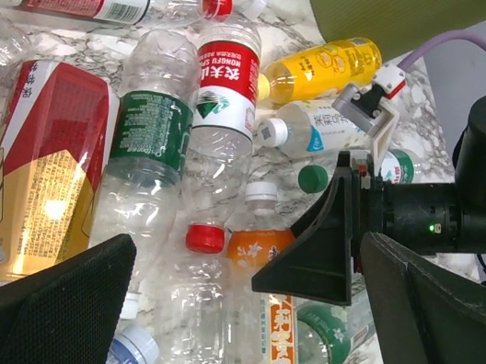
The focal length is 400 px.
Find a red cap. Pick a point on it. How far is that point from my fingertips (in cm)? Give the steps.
Where the fingertips would meet: pixel (246, 241), depth ≈ 14.9 cm
Red cap: pixel (203, 234), depth ≈ 32.4 cm
Ahead = object depth − fingertip depth = 32.4 − 14.9 = 17.5 cm
Right of the fingertips ≈ -4.3 cm
Down from the fingertips ≈ 1.6 cm
Total distance = √(ahead² + right² + down²) = √(17.5² + (-4.3)² + 1.6²) = 18.1 cm
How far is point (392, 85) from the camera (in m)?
0.288
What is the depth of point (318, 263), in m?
0.302
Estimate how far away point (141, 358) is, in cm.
27.0
